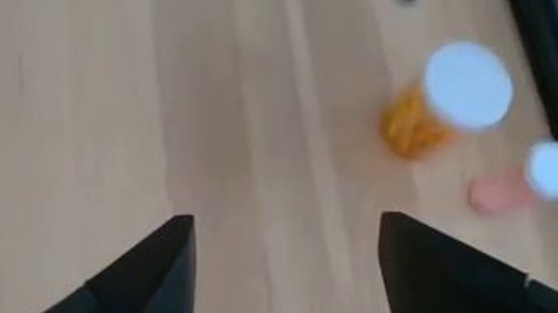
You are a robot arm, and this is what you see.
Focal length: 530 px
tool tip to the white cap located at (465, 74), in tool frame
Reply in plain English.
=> Looks like 3.8 inches to the right, 0.1 inches up and 6.3 inches forward.
